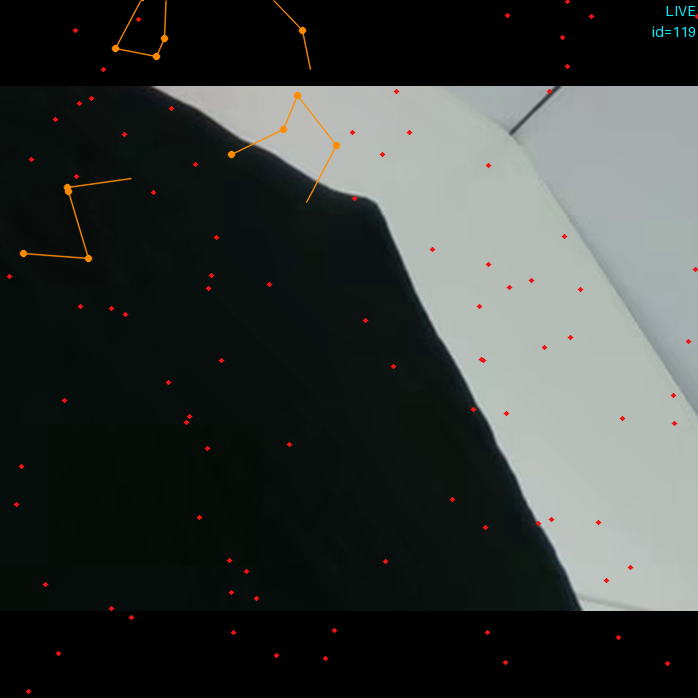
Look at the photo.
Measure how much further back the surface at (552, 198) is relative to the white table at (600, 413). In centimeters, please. 30.9 centimeters
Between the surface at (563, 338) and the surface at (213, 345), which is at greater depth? the surface at (563, 338)
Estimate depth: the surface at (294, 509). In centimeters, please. 52.8 centimeters
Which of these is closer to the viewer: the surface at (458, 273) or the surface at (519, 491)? the surface at (519, 491)
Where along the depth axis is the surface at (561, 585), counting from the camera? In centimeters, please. 64.8 centimeters
